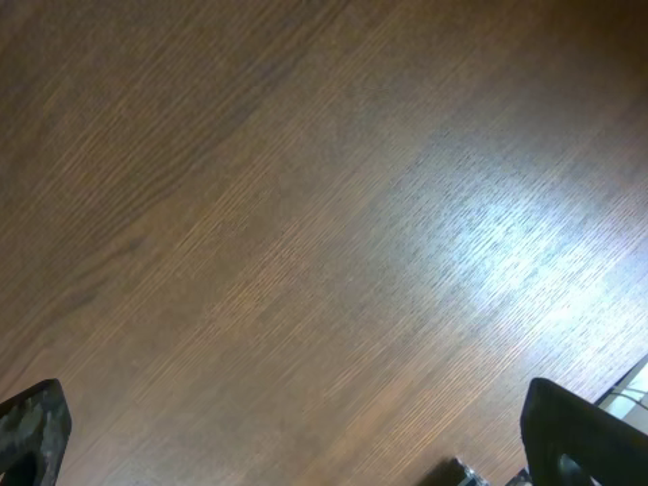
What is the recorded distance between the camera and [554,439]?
0.283ft

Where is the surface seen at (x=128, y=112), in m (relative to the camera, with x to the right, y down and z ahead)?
(-0.124, -0.083, 0.271)

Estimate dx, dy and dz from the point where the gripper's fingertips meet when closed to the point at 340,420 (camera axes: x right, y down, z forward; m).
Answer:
(0.019, 0.109, 0.261)

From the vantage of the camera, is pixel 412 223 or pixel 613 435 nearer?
pixel 613 435

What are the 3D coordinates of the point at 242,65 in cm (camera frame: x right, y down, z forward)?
(-5.3, -11.4, 27.7)

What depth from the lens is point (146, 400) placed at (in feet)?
1.055

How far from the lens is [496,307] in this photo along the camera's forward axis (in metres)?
0.354

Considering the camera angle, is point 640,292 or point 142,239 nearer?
point 142,239

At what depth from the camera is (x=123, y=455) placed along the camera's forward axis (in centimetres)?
33.0

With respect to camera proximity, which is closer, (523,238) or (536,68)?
(536,68)

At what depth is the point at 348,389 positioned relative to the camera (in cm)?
35.0

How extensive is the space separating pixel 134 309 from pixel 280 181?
137 mm

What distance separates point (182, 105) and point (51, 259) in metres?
0.137

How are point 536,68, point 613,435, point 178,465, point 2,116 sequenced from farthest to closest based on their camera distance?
point 178,465, point 536,68, point 2,116, point 613,435

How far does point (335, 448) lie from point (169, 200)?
0.240 m

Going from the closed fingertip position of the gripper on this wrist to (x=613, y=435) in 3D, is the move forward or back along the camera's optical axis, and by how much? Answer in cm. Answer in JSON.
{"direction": "back", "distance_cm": 2.3}

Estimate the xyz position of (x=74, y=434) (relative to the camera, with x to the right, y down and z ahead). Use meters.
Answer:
(-0.188, 0.144, 0.318)

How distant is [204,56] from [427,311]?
0.242 m

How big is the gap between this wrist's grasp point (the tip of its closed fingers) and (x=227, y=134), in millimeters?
226

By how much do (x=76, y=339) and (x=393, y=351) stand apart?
0.236 meters

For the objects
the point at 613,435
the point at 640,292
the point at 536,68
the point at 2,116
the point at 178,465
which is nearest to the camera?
the point at 613,435

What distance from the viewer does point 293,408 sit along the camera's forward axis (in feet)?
1.132

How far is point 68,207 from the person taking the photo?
27.8 cm

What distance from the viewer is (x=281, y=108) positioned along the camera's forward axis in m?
0.287

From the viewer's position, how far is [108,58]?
261mm

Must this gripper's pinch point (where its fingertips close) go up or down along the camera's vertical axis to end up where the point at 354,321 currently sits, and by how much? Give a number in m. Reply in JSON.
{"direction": "down", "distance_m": 0.025}
